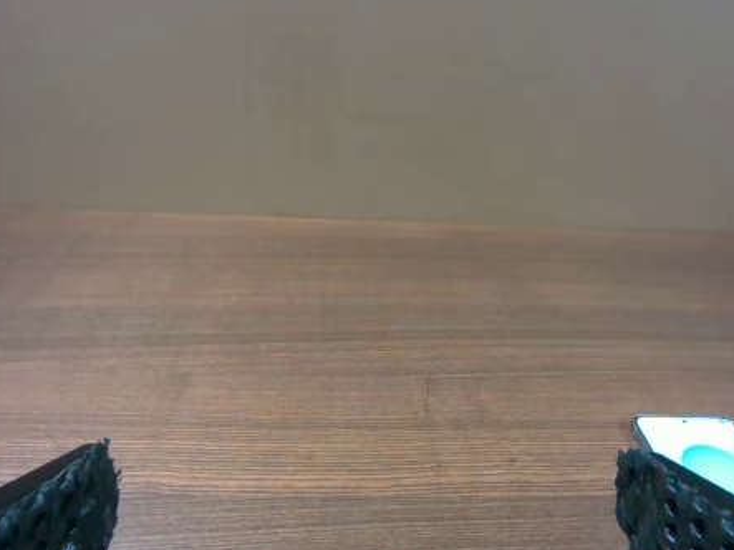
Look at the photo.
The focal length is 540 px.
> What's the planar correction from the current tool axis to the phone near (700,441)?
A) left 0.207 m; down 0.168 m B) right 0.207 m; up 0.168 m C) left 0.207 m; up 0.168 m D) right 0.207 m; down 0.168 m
D) right 0.207 m; down 0.168 m
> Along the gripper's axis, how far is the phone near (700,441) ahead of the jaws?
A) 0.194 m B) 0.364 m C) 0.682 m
A) 0.194 m
